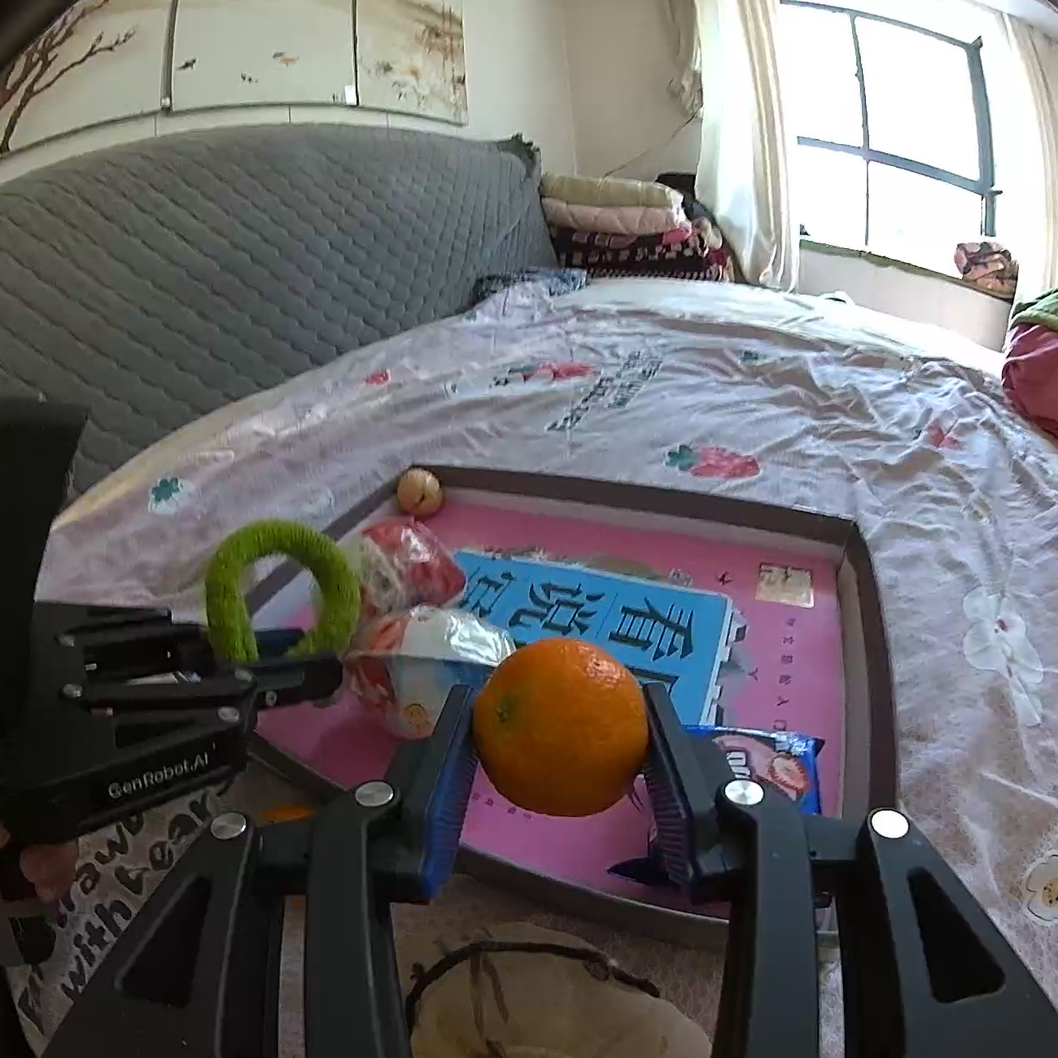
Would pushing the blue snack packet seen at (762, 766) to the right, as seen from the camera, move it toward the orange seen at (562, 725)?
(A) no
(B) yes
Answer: (A)
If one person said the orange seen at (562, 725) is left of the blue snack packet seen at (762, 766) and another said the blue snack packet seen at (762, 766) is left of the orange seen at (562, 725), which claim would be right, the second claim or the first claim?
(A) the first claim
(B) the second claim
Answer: (A)
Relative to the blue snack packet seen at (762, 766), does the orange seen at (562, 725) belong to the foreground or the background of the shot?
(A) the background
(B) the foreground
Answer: (B)
